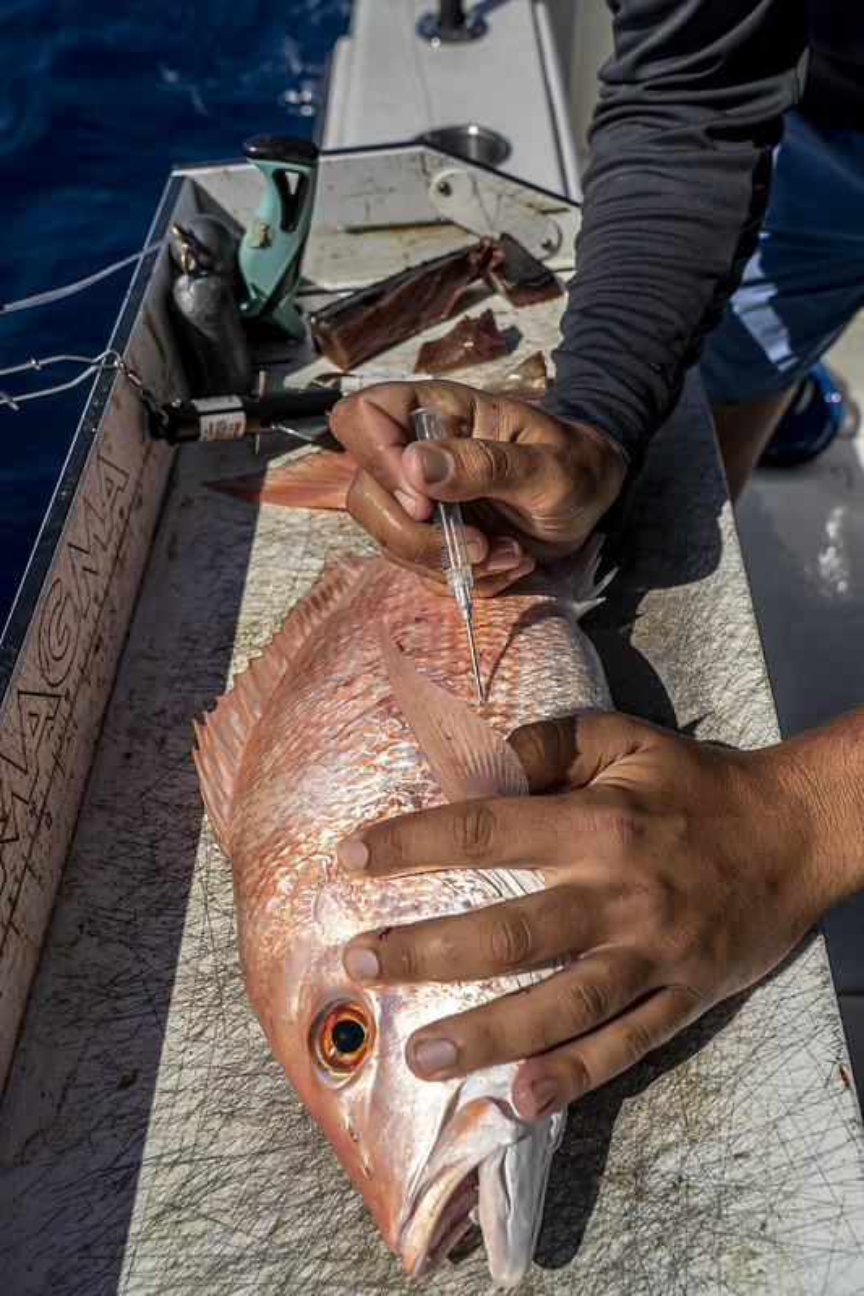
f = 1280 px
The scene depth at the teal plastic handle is 33 inches.
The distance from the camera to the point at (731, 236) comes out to 27 inches.
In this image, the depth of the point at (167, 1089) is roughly 22 inches.
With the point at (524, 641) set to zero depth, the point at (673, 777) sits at -4 inches.
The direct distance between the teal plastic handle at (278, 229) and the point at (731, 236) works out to 12 inches.
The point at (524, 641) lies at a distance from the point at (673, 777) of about 5 inches.
